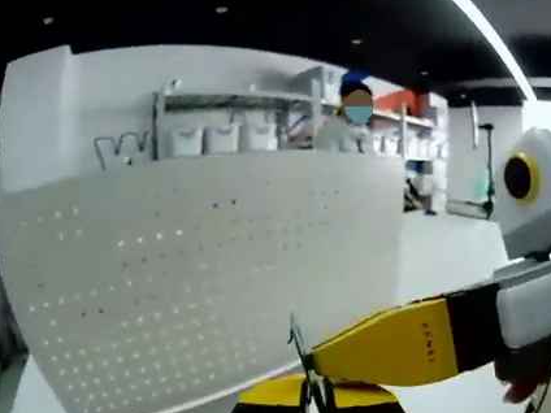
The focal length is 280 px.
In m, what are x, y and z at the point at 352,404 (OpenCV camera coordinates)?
(0.023, 0.062, 0.068)

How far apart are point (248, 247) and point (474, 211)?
215.3cm

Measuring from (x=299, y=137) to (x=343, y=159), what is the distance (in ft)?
8.551

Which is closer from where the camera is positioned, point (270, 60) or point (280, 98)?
point (280, 98)

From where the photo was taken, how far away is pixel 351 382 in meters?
0.081

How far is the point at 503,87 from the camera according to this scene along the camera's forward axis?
3348 mm

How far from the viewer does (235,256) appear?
0.374 meters

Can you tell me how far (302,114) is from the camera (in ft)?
10.424

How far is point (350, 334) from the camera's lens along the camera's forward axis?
0.075 m

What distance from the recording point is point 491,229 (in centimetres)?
125.2

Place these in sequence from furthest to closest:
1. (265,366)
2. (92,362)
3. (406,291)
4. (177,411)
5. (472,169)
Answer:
1. (472,169)
2. (406,291)
3. (265,366)
4. (177,411)
5. (92,362)

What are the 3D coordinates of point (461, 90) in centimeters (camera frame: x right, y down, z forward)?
(316.5, -222.5, 377.7)

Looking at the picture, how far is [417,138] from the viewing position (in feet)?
12.696

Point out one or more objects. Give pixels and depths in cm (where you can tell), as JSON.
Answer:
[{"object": "shelf rack", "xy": [230, 124]}, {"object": "wall", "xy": [139, 91], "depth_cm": 236.2}, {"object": "person", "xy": [350, 117], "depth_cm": 172.1}, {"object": "perforated mounting plate", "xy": [204, 279], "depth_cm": 35.3}]

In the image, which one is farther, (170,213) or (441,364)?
(170,213)

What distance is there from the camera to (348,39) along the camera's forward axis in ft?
9.056

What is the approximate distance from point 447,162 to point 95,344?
5.422 meters

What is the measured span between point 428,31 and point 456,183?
9.706ft
